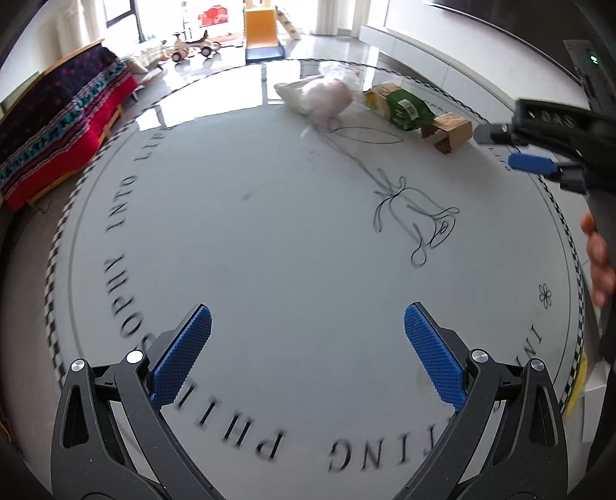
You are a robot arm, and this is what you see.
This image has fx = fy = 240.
**As seen in the photo, which lies farther from the camera: pixel (437, 375) or pixel (255, 163)?
A. pixel (255, 163)
B. pixel (437, 375)**
A

**What is the true 3D distance from pixel (437, 375) to pixel (258, 350)?
A. 7.3 centimetres
B. 10.5 centimetres
C. 15.1 centimetres**
B

**Need depth of pixel (258, 350) from the camera.
A. 27.1 centimetres
B. 13.6 centimetres**
B

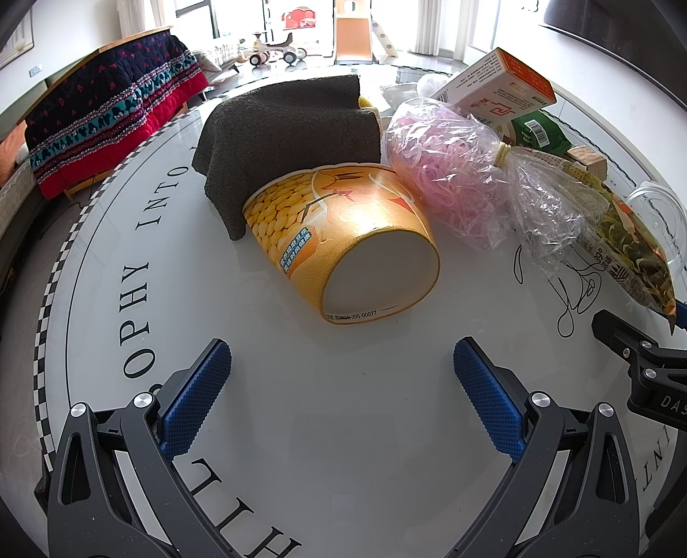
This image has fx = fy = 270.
**As seen in the photo, which lies farther from the camera: pixel (293, 294) or pixel (367, 451)?
A. pixel (293, 294)
B. pixel (367, 451)**
A

**What is the true 3D distance from pixel (320, 361) to pixel (145, 361)?
A. 2.0 centimetres
B. 4.3 centimetres
C. 8.9 centimetres**
C

**Need depth of pixel (320, 361) from the camera.
A. 23.5 centimetres
B. 11.0 centimetres**
B

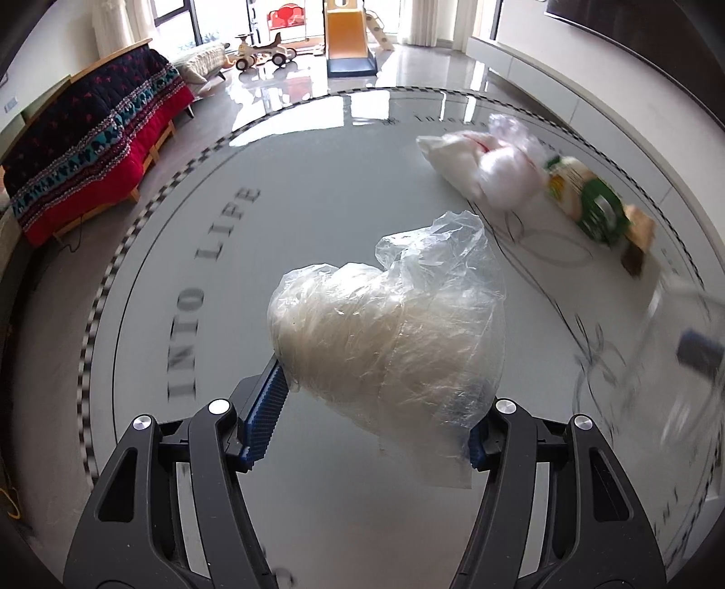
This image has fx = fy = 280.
**As seen in the photo, which lies farther from the camera: pixel (401, 198) or pixel (388, 53)?
A. pixel (401, 198)
B. pixel (388, 53)**
B

**What is the true 3D distance from pixel (454, 143) to pixel (291, 369)?
A. 9.9 centimetres
B. 33.3 centimetres
C. 22.2 centimetres
D. 14.9 centimetres**
C

**Need depth of pixel (454, 143) from the camera.
A. 21.2 centimetres
B. 10.3 centimetres**
A

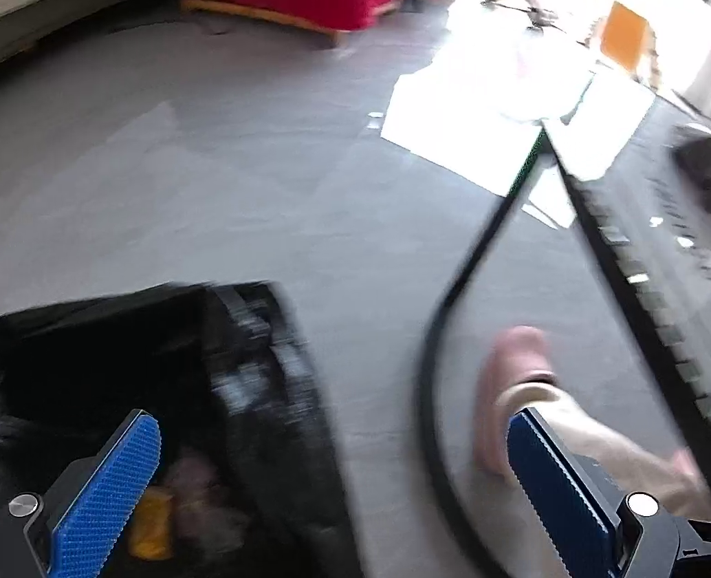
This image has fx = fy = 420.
**As seen in the photo, which lies farther from the camera: pixel (631, 295) or pixel (661, 210)?
A. pixel (661, 210)
B. pixel (631, 295)**
A

**What is the true 3D distance from pixel (378, 170) to pixel (54, 354)?
A. 73.0 centimetres
B. 125.4 centimetres**
A

**Need depth of pixel (380, 543) from the camera.
A. 98.9 centimetres
B. 46.7 centimetres**
B

